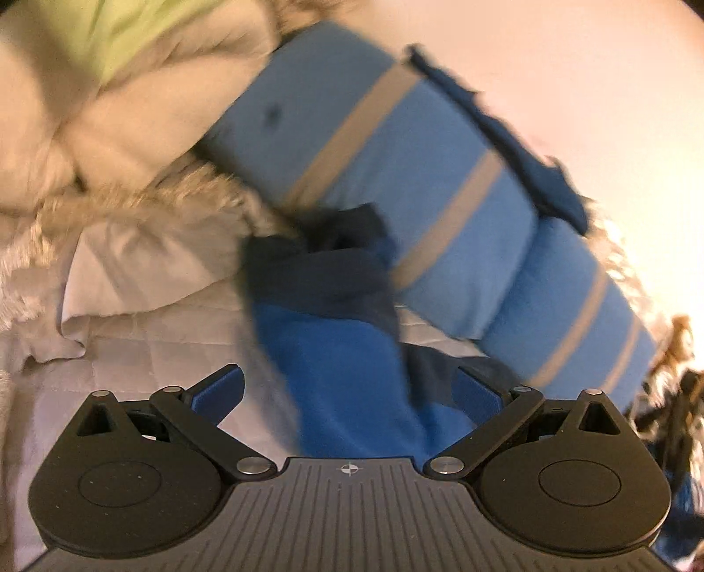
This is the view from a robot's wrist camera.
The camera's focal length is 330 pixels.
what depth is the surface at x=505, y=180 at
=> about 492 mm
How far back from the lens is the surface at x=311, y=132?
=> about 410 mm
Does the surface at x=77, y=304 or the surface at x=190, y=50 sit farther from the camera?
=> the surface at x=190, y=50
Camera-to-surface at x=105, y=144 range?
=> about 225 mm
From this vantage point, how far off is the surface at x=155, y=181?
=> about 307 mm
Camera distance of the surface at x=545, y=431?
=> about 76 mm
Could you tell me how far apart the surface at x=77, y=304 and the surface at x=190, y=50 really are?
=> about 271 mm
